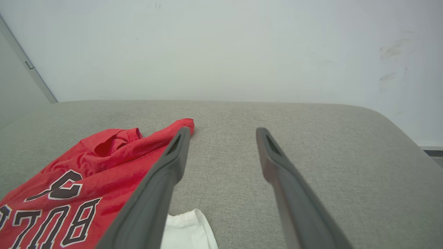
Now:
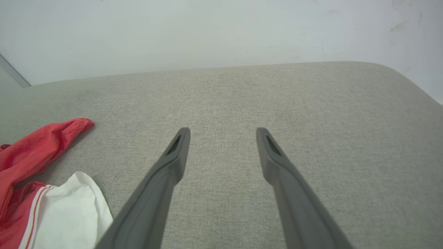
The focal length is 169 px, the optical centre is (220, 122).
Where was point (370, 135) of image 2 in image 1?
[355, 170]
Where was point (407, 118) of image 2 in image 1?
[387, 158]
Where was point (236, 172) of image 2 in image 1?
[245, 192]
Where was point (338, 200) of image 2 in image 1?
hidden
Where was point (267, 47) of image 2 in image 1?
[272, 86]
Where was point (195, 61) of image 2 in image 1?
[208, 92]
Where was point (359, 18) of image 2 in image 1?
[352, 69]
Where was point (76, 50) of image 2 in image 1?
[106, 75]
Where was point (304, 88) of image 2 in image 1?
[303, 127]
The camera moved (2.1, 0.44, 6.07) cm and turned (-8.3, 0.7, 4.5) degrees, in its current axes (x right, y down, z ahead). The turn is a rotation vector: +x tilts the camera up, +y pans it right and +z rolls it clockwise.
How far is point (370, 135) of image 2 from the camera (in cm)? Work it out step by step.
Match in image 1: (355, 170)
Lens distortion: too large to triangulate
Depth by eye: about 22.1 cm
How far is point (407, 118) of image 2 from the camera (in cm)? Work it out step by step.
Match in image 1: (387, 158)
Lens distortion: too large to triangulate
Depth by eye: about 23.7 cm
